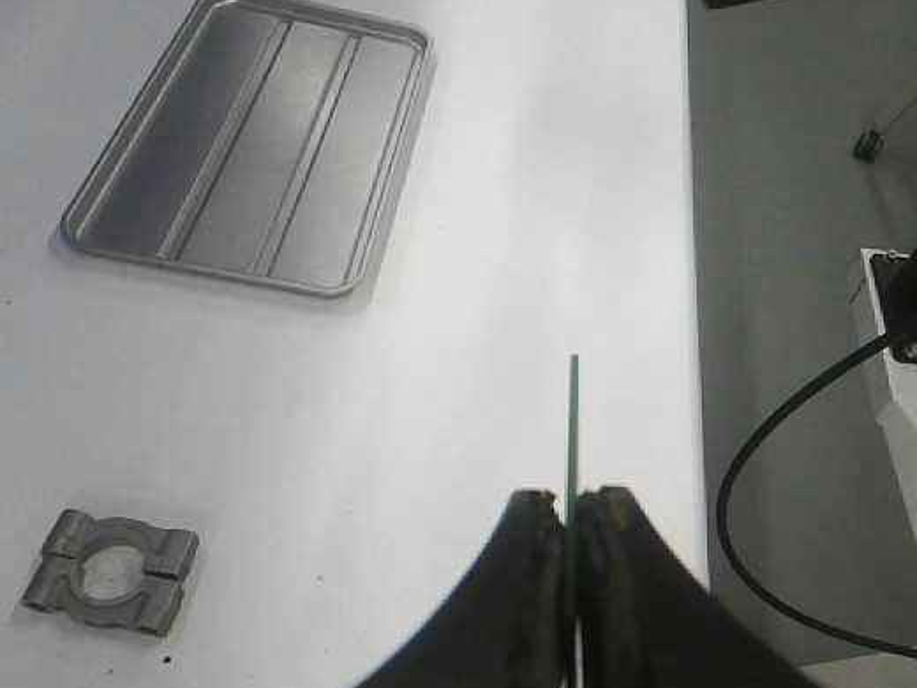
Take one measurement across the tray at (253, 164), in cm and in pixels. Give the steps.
True span ≈ 15.1 cm
Edges: (129, 111), (402, 175)
Span in the image = √((402 - 129)² + (175 - 111)²) = 280 px
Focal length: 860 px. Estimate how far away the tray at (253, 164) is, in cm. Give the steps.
Distance from the camera = focal length × true span / span in the image = 860 × 15.1 / 280 = 46.4 cm
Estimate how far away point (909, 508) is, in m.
0.517
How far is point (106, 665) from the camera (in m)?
0.321
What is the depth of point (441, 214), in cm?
49.4
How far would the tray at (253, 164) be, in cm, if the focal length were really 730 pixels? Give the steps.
Distance from the camera = focal length × true span / span in the image = 730 × 15.1 / 280 = 39.4 cm
